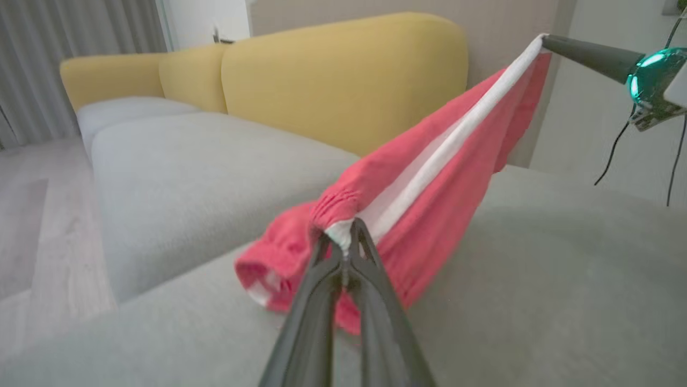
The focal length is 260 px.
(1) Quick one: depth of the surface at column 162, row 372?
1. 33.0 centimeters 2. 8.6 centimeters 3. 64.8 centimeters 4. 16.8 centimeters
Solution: 4. 16.8 centimeters
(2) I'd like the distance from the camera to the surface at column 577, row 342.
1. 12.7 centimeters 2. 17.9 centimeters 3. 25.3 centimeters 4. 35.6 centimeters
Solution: 2. 17.9 centimeters
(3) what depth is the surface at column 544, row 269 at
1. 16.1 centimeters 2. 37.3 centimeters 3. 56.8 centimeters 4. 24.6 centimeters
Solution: 4. 24.6 centimeters
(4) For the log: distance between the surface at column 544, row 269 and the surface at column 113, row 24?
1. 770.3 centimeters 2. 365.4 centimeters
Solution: 2. 365.4 centimeters
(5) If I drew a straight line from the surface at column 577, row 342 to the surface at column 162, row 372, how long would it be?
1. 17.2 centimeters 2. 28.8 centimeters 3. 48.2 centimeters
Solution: 2. 28.8 centimeters
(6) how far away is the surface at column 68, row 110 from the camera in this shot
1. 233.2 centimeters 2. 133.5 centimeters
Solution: 1. 233.2 centimeters
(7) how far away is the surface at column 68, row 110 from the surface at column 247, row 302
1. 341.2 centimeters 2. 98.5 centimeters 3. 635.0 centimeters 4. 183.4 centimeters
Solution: 1. 341.2 centimeters
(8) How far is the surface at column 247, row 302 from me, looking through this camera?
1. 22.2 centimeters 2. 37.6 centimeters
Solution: 1. 22.2 centimeters
